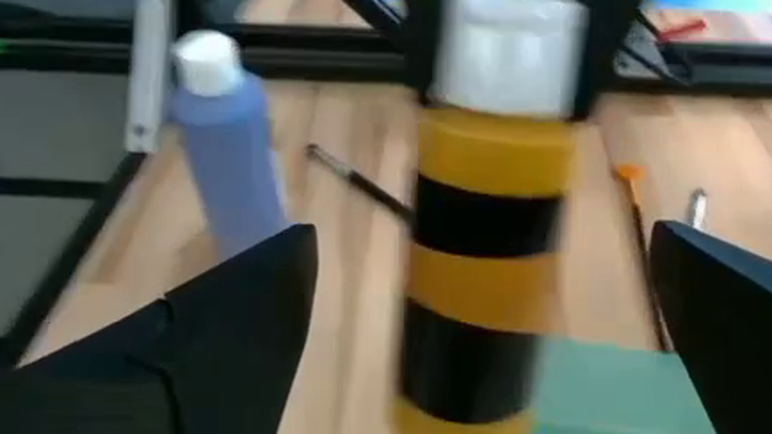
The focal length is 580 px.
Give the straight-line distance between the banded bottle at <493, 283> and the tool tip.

Approximately 0.006 meters.

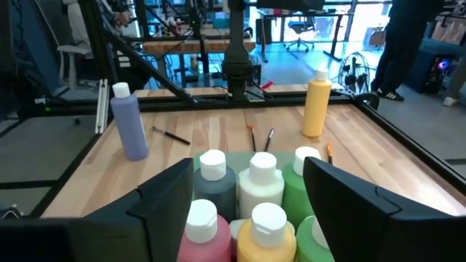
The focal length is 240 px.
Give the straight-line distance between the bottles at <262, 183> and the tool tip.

Approximately 0.142 meters.

